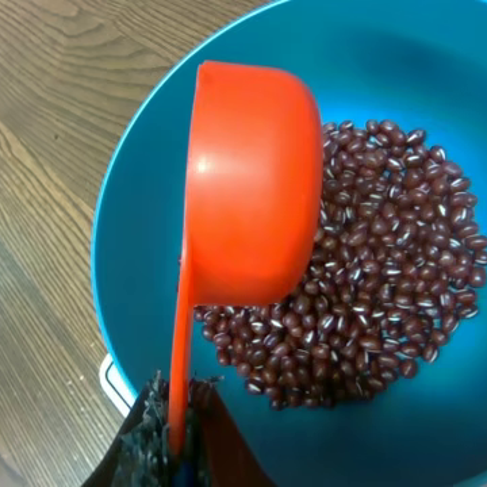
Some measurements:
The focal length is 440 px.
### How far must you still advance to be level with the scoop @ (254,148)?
Approximately 0.8 in

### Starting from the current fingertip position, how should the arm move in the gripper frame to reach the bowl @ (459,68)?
3.6 in right, 2.5 in up, 3.6 in forward

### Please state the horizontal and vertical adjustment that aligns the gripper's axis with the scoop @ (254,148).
0.5 in right, 2.0 in up

